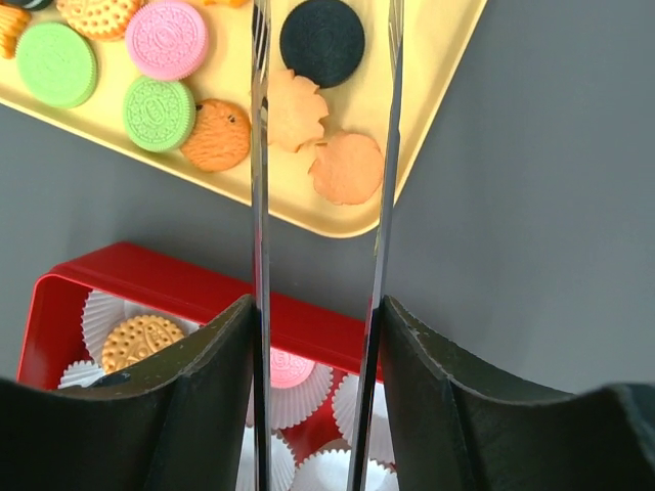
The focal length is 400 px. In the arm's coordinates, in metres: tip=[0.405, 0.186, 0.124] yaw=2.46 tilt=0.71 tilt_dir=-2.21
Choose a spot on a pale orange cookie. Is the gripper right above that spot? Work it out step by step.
Pale orange cookie: pixel (295, 107)
Where the gripper would land: (325, 254)
Offset right in the image ≈ -0.016 m
Offset up in the image ≈ 0.085 m
Image right, in the arm's axes = (cos(yaw), sin(yaw)) = (cos(2.46), sin(2.46)) = (-0.777, 0.630)
Image up, in the arm's axes = (-sin(yaw), cos(yaw)) = (-0.630, -0.777)
Move = offset right · image right + offset up · image up = -0.016 · (-0.777, 0.630) + 0.085 · (-0.630, -0.777) = (-0.041, -0.076) m
Target = tip + move = (0.405, 0.186) + (-0.041, -0.076) = (0.364, 0.110) m
Length of the move = √((-0.041)² + (-0.076)²) = 0.086 m
Lined up (within 0.02 m)? 0.086 ≥ 0.02, so no
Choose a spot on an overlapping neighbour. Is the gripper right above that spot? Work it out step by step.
Overlapping neighbour: pixel (348, 169)
Where the gripper would land: (325, 254)
Offset right in the image ≈ 0.013 m
Offset up in the image ≈ 0.052 m
Image right, in the arm's axes = (cos(yaw), sin(yaw)) = (cos(2.46), sin(2.46)) = (-0.777, 0.630)
Image up, in the arm's axes = (-sin(yaw), cos(yaw)) = (-0.630, -0.777)
Move = offset right · image right + offset up · image up = 0.013 · (-0.777, 0.630) + 0.052 · (-0.630, -0.777) = (-0.043, -0.032) m
Target = tip + move = (0.405, 0.186) + (-0.043, -0.032) = (0.362, 0.154) m
Length of the move = √((-0.043)² + (-0.032)²) = 0.054 m
Lined up (within 0.02 m)? 0.054 ≥ 0.02, so no
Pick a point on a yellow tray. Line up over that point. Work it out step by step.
Yellow tray: pixel (430, 113)
Where the gripper would land: (325, 254)
Offset right in the image ≈ 0.058 m
Offset up in the image ≈ 0.083 m
Image right, in the arm's axes = (cos(yaw), sin(yaw)) = (cos(2.46), sin(2.46)) = (-0.777, 0.630)
Image up, in the arm's axes = (-sin(yaw), cos(yaw)) = (-0.630, -0.777)
Move = offset right · image right + offset up · image up = 0.058 · (-0.777, 0.630) + 0.083 · (-0.630, -0.777) = (-0.097, -0.028) m
Target = tip + move = (0.405, 0.186) + (-0.097, -0.028) = (0.308, 0.158) m
Length of the move = √((-0.097)² + (-0.028)²) = 0.101 m
Lined up before moving (within 0.02 m)? 0.101 ≥ 0.02, so no
